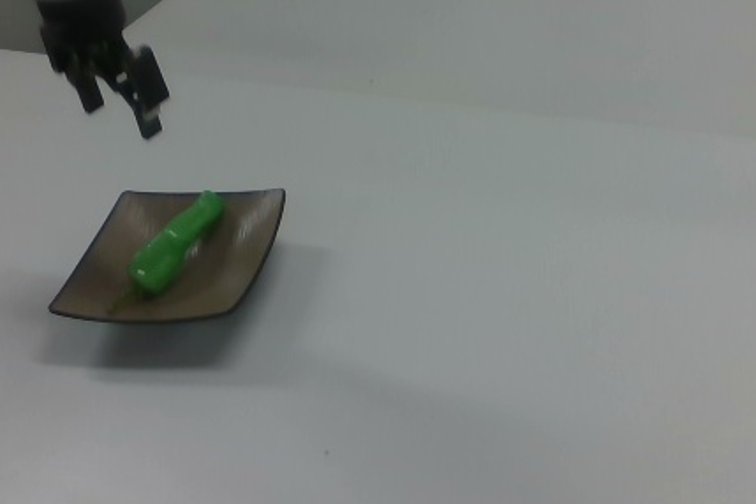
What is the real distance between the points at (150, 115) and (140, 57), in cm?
7.2
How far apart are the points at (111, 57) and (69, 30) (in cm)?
4.6
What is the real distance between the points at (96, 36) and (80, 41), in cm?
1.5
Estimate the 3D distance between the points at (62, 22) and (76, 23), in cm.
1.3
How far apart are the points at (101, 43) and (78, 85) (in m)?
0.103
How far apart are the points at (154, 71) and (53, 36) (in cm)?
9.7
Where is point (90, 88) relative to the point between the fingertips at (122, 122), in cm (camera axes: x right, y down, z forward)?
-3.5, -3.4, 1.1
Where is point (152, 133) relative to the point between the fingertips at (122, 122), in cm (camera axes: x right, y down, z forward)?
3.8, 1.1, -4.2
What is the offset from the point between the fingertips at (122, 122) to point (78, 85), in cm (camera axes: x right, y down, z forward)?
-4.5, -3.7, 0.0
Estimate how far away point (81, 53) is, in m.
1.025
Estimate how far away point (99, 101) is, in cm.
110.7
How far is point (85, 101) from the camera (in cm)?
109.3
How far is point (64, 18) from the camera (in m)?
0.964
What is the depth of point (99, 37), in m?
0.982
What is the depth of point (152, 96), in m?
1.010
